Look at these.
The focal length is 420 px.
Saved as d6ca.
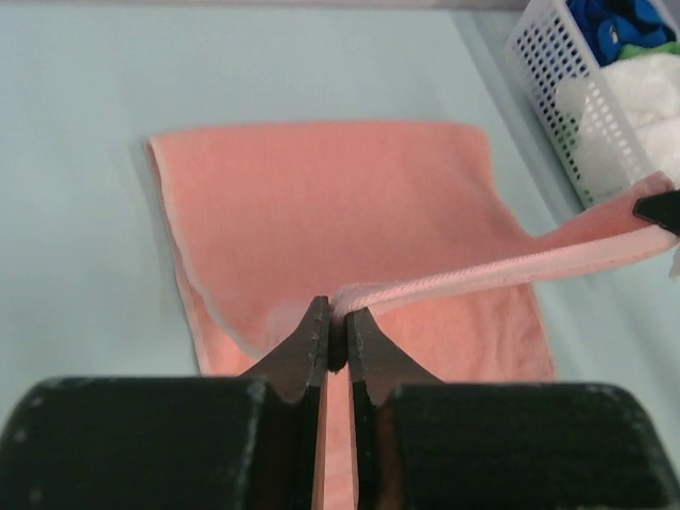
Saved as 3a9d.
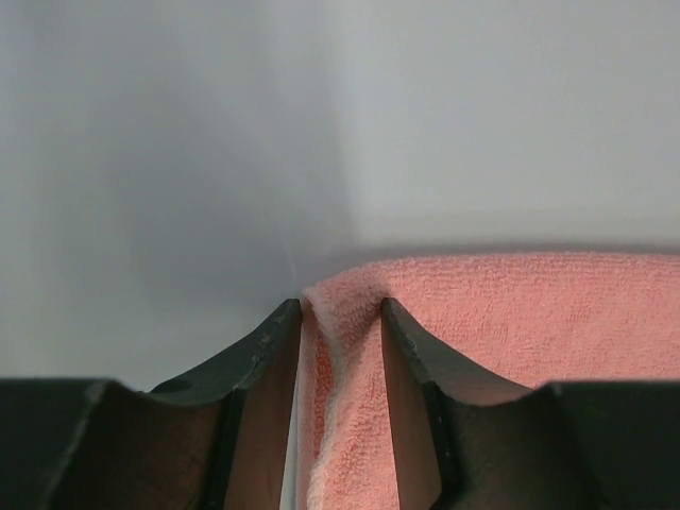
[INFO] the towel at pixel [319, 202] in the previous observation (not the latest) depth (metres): 0.351
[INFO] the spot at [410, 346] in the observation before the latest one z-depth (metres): 0.348
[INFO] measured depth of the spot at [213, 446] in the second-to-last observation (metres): 0.031
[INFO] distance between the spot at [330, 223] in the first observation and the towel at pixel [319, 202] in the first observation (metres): 0.021
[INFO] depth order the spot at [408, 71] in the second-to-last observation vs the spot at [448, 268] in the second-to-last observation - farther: spot at [408, 71] in the second-to-last observation
